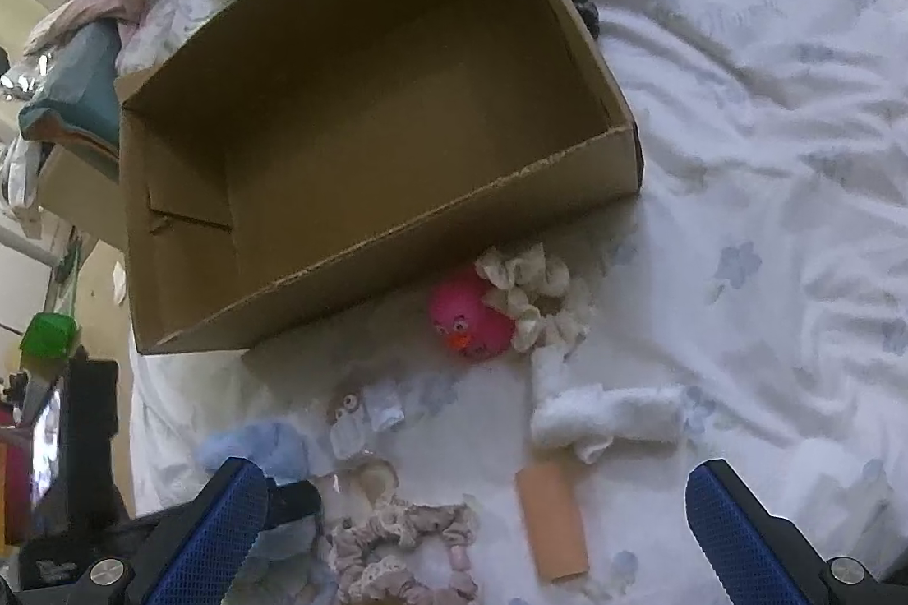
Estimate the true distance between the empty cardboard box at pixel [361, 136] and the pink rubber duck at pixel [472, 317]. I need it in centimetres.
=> 16.4 cm
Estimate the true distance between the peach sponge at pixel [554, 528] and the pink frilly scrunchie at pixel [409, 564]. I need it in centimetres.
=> 7.5 cm
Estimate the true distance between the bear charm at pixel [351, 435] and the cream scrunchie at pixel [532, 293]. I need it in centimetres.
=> 11.9 cm
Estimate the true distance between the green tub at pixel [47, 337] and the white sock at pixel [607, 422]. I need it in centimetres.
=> 225.1 cm
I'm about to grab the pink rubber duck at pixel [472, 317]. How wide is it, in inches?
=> 1.1 in
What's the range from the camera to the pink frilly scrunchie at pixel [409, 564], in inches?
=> 8.8 in
